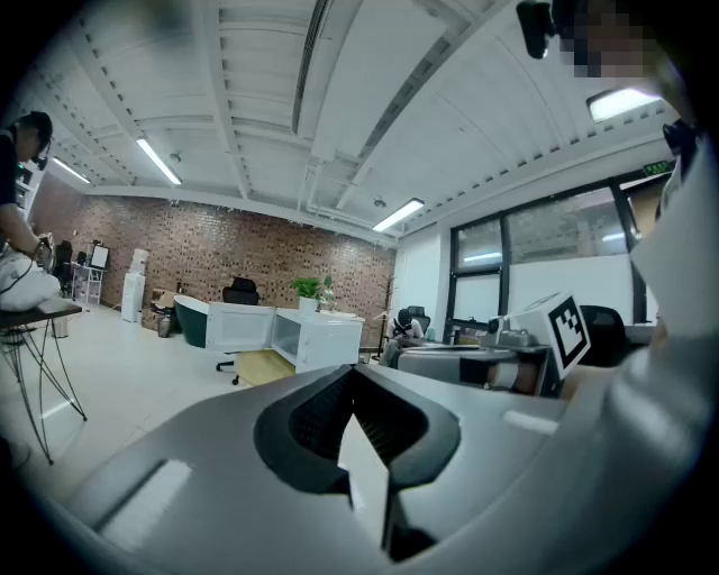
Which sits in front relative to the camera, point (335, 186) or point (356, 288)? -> point (335, 186)
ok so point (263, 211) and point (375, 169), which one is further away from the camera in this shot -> point (263, 211)
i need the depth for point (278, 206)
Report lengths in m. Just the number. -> 3.01
